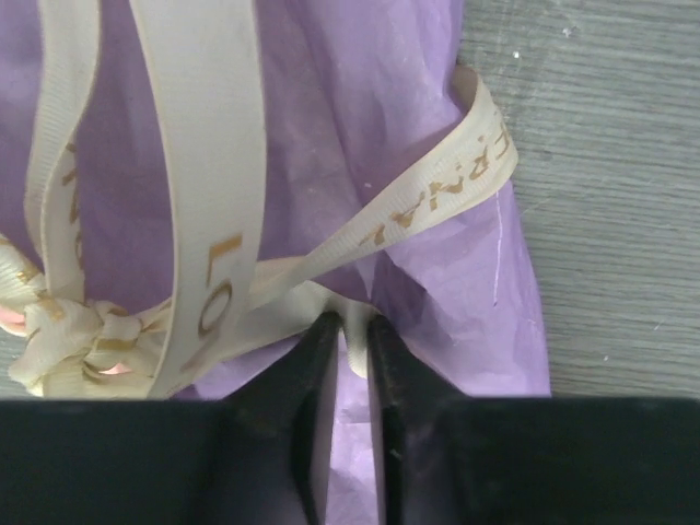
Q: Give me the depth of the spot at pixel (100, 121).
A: Its depth is about 119 millimetres.
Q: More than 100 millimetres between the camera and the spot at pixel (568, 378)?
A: yes
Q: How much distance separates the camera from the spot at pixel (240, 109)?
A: About 84 millimetres from the camera.
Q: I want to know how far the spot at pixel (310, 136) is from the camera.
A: About 118 millimetres.
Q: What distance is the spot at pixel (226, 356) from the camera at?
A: 129 millimetres or so.
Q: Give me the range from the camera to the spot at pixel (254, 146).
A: About 88 millimetres from the camera.
